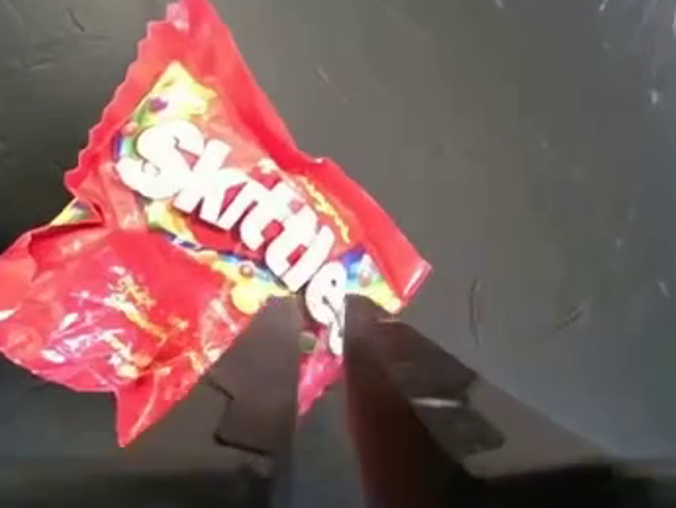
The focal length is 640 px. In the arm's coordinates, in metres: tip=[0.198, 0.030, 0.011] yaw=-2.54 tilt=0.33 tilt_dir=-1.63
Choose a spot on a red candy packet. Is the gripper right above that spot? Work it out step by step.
Red candy packet: pixel (212, 222)
Where the gripper would land: (323, 324)
Gap right in the image ≈ -0.019 m
Gap up in the image ≈ 0.019 m
Image right, in the arm's axes = (cos(yaw), sin(yaw)) = (cos(-2.54), sin(-2.54)) = (-0.824, -0.566)
Image up, in the arm's axes = (-sin(yaw), cos(yaw)) = (0.566, -0.824)
Move = gap right * image right + gap up * image up = -0.019 * (-0.824, -0.566) + 0.019 * (0.566, -0.824) = (0.026, -0.005) m
Target = tip + move = (0.198, 0.030) + (0.026, -0.005) = (0.224, 0.025) m
Distance to move = sqrt(0.026^2 + (-0.005)^2) = 0.026 m
Lined up (within 0.02 m)? 0.026 >= 0.02, so no
